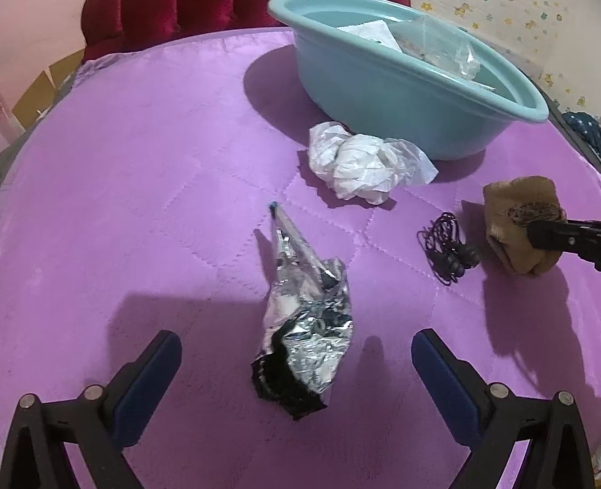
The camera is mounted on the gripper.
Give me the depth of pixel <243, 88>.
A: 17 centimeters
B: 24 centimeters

B

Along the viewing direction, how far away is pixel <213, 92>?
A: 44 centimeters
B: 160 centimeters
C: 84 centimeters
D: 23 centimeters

D

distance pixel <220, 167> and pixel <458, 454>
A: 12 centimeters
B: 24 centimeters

B

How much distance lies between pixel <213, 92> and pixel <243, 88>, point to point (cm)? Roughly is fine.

3 centimeters

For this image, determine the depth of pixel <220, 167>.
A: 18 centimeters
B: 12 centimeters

A

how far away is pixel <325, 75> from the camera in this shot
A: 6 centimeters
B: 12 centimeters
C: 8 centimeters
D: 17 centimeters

D

